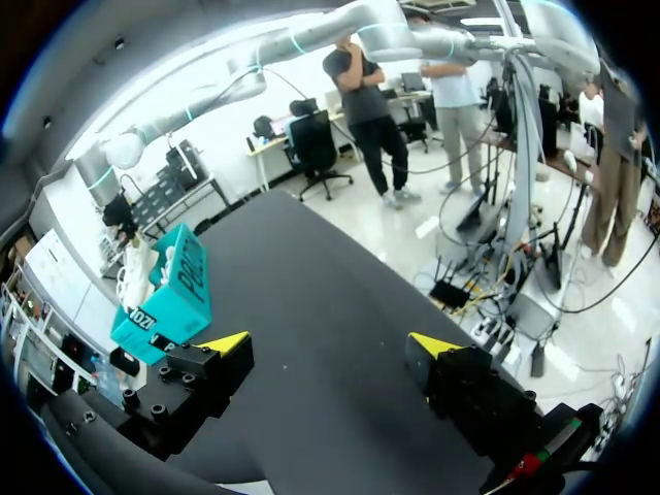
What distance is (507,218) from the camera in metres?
0.667

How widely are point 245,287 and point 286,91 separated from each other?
10.595 feet

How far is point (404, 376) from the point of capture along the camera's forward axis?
265 mm

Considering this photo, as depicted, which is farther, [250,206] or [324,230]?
[250,206]

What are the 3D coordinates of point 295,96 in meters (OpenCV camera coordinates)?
(-0.527, -2.360, 2.639)

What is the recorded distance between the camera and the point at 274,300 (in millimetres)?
458

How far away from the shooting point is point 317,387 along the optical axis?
293 mm

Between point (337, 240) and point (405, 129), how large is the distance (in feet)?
9.527

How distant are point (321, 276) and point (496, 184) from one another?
133.1cm

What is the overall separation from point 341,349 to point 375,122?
152.1 cm

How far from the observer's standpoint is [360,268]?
0.451m

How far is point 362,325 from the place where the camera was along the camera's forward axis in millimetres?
353

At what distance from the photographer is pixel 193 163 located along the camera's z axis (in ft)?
7.027

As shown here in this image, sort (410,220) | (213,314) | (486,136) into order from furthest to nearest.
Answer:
(410,220)
(486,136)
(213,314)

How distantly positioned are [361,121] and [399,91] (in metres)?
3.138

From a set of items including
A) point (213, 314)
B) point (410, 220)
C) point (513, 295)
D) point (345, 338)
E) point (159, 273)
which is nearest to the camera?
point (345, 338)

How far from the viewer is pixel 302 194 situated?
2636 mm

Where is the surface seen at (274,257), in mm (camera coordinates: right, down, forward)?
(-150, 12, 576)

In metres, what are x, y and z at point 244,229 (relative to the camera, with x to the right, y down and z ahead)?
(-0.318, -0.088, 0.765)

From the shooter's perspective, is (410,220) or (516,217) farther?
(410,220)

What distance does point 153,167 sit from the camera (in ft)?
6.647

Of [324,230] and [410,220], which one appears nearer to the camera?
[324,230]

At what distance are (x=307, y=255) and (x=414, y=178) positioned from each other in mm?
2034
